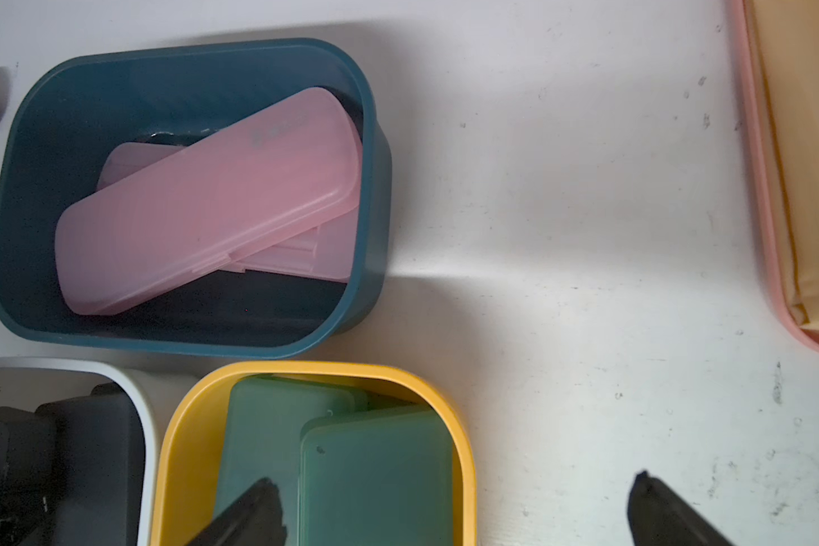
Out of the pink pencil case at (229, 197) and the yellow tub at (188, 471), the one positioned closer to the gripper's fingertips is the yellow tub.
the on-screen vertical direction for getting the blue tub at (162, 96) to the pink pencil case at (229, 197) is down
Horizontal side of the blue tub at (162, 96) where the fingertips appear: right
